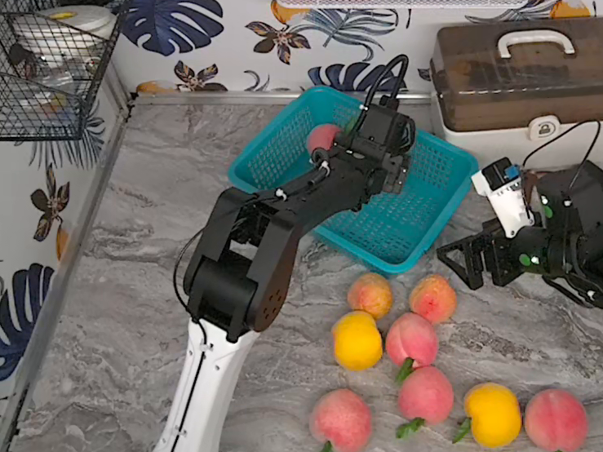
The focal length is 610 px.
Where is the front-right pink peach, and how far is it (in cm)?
(555, 419), 78.1 cm
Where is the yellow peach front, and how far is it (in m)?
(494, 412), 0.802 m
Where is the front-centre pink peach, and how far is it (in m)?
(427, 394), 0.806 m
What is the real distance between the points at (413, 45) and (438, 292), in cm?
51.2
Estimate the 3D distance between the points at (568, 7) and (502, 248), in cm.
57.2
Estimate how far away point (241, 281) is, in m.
0.609
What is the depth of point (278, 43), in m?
1.189
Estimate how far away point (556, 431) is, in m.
0.779
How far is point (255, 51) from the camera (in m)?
1.204
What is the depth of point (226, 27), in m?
1.160
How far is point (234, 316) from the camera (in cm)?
60.6
